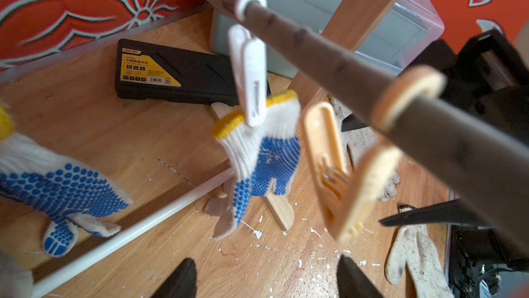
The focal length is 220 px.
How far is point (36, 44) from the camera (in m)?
0.295
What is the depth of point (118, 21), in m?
0.364
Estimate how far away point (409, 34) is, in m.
0.407
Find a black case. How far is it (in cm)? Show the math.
Position in the image: (179, 73)
Edge pixels: (175, 102), (179, 48)
Size in pixels = sqrt((179 - 175)**2 + (102 - 48)**2) = 54 px
Physical size ~ 9.1 cm
Depth = focal length * physical size / size in pixels = 220 * 9.1 / 54 = 37.1 cm
